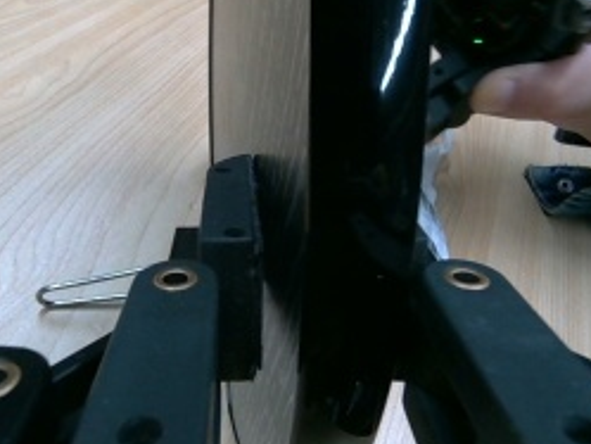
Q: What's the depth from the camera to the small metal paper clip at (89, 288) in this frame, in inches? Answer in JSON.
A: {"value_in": 8.3}
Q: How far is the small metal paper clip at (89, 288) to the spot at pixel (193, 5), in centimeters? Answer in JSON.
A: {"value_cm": 26.1}
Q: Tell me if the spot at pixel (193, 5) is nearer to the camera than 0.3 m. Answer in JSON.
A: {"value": false}
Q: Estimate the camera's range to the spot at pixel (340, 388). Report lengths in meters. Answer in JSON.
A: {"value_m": 0.080}
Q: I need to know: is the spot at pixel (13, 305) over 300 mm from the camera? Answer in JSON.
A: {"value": false}
